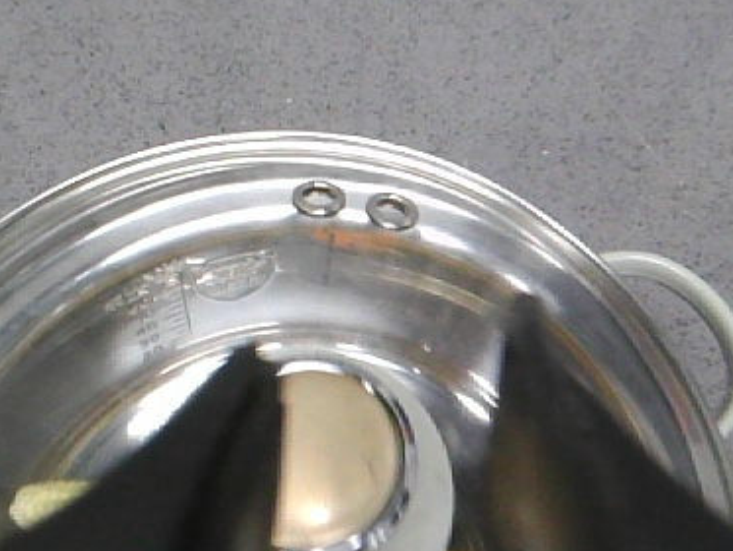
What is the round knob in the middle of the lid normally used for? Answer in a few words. Lifting the lid.
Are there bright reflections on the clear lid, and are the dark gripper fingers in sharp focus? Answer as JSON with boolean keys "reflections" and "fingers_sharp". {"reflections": true, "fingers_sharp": false}
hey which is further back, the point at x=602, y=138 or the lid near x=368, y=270 point at x=602, y=138
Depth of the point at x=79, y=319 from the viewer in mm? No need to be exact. 302
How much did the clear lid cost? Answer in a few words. Can't tell from the photo.
